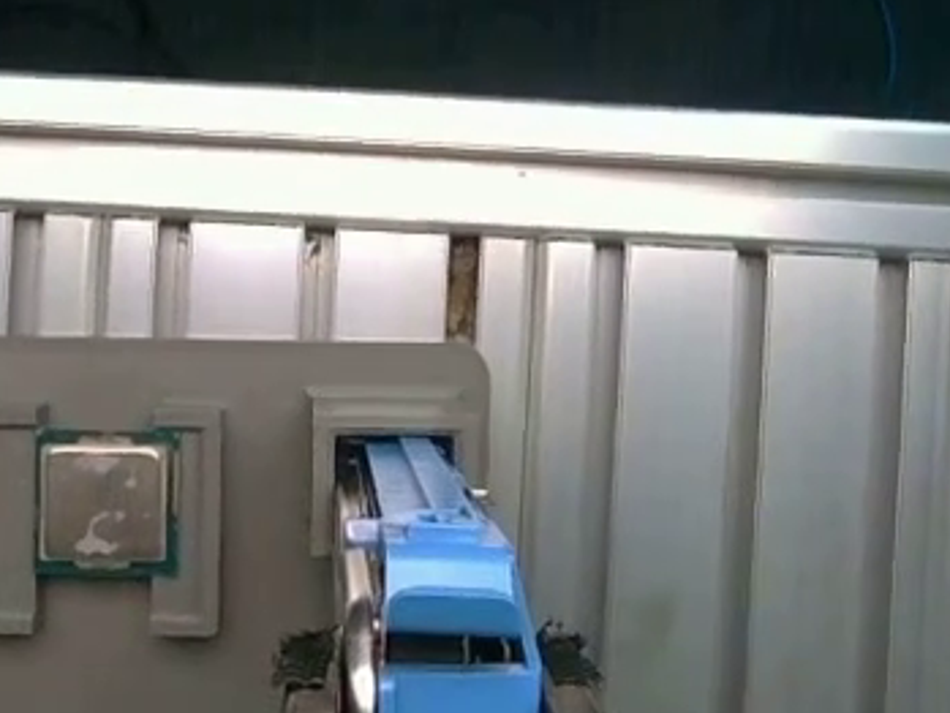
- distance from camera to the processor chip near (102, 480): 10.7 in
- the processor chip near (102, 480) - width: 1.3 in
